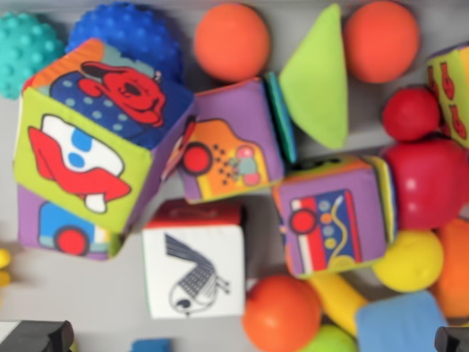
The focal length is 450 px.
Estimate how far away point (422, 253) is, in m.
0.39
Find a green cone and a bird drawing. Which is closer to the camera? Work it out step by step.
Green cone: pixel (318, 76), depth ≈ 32.5 cm
Bird drawing: pixel (192, 269), depth ≈ 36.1 cm
Compare the depths: 32.5 < 36.1
Answer: green cone
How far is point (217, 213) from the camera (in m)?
0.38
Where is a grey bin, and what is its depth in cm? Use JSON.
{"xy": [65, 291], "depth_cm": 44.5}
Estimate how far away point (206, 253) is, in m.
0.36
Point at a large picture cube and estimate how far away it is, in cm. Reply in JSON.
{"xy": [92, 134], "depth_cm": 25.2}
